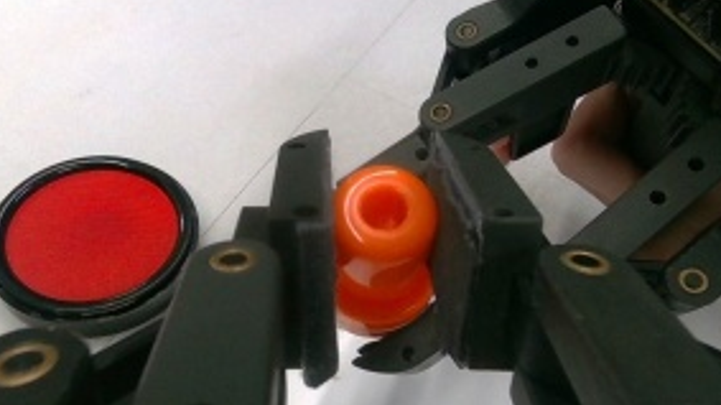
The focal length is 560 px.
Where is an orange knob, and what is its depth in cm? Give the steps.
Location: (383, 202)
Opposite edges: (385, 166), (385, 332)
Size in pixels = 332 - 166 = 166 px
Physical size ≈ 3.2 cm
Depth = focal length × physical size / size in pixels = 560 × 3.2 / 166 = 10.8 cm
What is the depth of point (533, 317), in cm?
7.8
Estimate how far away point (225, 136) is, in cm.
24.0
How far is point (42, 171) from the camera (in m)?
0.20
